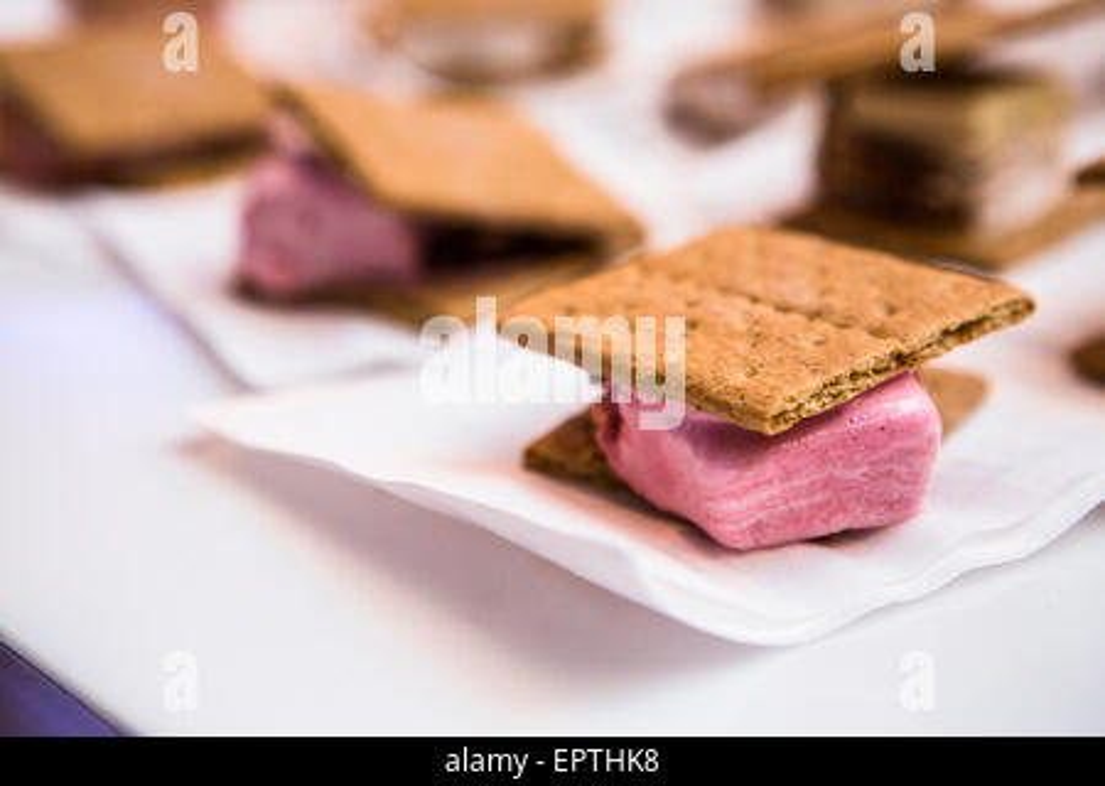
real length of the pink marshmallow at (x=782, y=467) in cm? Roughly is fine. 5 cm
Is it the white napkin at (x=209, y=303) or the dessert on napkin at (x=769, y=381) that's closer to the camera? the dessert on napkin
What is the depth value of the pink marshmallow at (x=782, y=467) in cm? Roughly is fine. 28 cm
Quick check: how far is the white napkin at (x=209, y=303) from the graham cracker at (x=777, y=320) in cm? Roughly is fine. 15 cm
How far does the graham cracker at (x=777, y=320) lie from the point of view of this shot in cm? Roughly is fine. 30 cm
